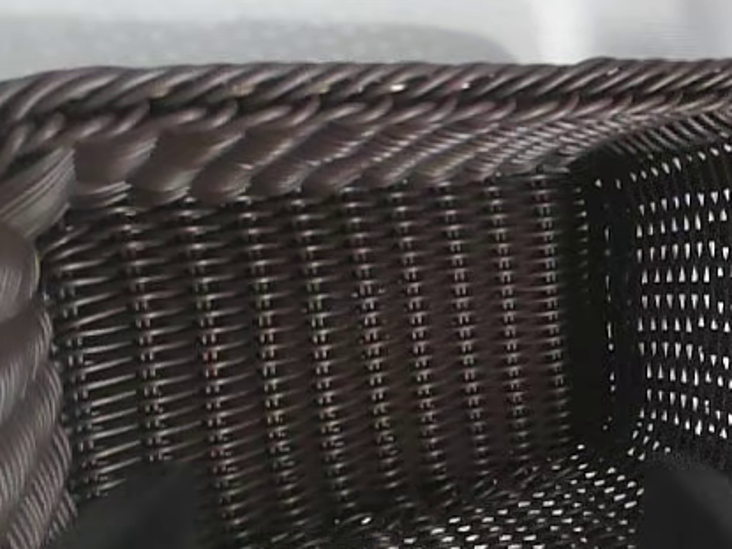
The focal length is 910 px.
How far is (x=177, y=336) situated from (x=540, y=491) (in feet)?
0.485

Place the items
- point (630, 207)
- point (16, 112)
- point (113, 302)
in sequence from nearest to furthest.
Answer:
point (16, 112), point (113, 302), point (630, 207)

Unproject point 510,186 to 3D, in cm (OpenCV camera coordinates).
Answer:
(5.4, -3.3, 33.8)

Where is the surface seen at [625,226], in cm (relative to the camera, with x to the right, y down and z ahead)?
(9.9, -1.8, 34.5)

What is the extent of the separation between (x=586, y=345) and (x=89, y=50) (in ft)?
0.679

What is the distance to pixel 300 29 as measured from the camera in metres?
0.311

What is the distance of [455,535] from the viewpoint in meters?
0.312

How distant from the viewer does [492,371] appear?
339 millimetres

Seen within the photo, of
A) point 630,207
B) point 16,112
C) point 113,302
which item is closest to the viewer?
point 16,112

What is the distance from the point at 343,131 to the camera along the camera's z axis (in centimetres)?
22.1

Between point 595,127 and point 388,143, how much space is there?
2.71 inches

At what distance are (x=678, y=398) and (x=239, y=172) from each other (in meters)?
0.187

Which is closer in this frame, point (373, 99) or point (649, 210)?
point (373, 99)

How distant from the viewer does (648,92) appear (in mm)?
247

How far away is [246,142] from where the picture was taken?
0.220 m

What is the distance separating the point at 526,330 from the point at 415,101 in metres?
0.151

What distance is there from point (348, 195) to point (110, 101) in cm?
13.3

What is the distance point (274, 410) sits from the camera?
302 mm

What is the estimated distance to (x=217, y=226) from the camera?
29.3 centimetres

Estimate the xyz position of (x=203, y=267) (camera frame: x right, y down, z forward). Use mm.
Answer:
(-51, -2, 290)

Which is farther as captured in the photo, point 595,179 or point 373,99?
point 595,179

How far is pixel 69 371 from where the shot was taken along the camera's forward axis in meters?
0.274
